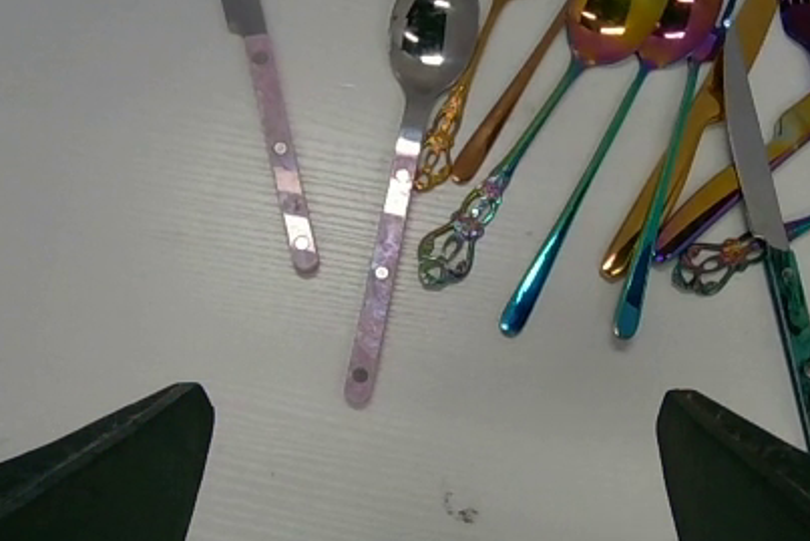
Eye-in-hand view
Query: Should a rope on the gold knife near x=758, y=11 be pulled leftwards to centre it in the frame?
Result: yes
Query: To correct an aim that landed on the silver spoon near x=437, y=9 when the gold knife near x=758, y=11 was the target, which way in the image should it move, right or left?
Result: right
